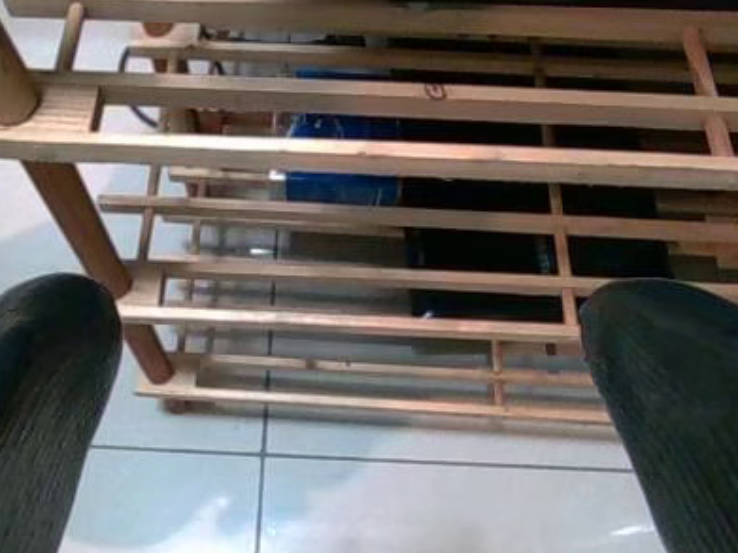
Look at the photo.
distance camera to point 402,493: 74 cm
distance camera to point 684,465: 9 cm
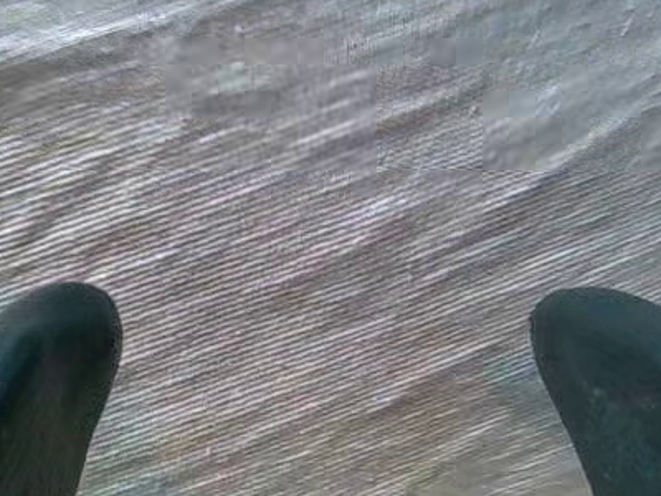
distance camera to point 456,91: 14 cm
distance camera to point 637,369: 8 cm
